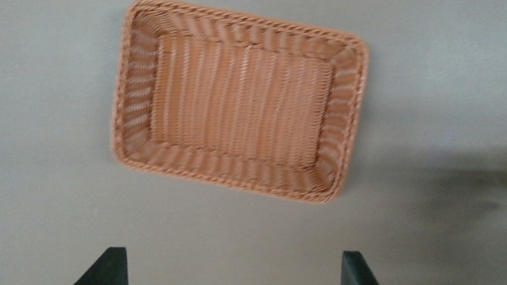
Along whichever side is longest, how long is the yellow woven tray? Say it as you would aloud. Thirty-four centimetres
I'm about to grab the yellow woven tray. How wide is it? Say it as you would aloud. Twenty-four centimetres
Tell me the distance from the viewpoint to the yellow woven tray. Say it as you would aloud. Fifty-seven centimetres
